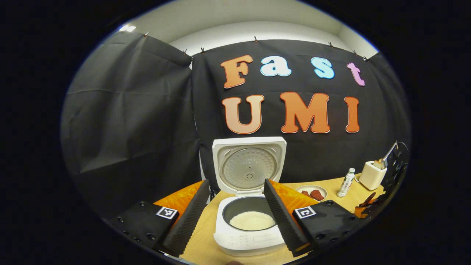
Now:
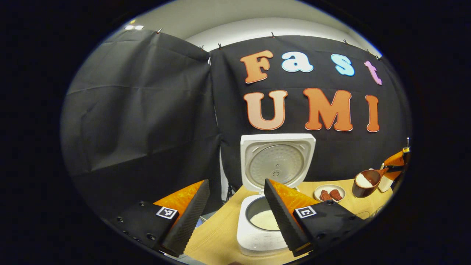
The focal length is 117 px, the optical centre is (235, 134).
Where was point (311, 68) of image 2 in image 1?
[289, 72]
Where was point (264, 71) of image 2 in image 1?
[242, 76]
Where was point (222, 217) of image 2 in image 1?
[205, 218]
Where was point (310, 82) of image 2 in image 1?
[287, 86]
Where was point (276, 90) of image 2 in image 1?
[253, 94]
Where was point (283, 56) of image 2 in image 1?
[262, 61]
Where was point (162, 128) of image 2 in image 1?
[142, 132]
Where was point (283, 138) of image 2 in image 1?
[254, 141]
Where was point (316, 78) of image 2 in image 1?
[293, 82]
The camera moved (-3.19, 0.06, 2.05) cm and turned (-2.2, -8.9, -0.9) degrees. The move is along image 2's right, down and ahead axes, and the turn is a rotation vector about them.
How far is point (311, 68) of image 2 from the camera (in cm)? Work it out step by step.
Match in image 1: (289, 72)
Lens distortion: too large to triangulate
Depth ≈ 58.3 cm
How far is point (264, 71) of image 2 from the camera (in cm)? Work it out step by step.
Match in image 1: (242, 76)
Lens distortion: too large to triangulate
Depth ≈ 80.1 cm
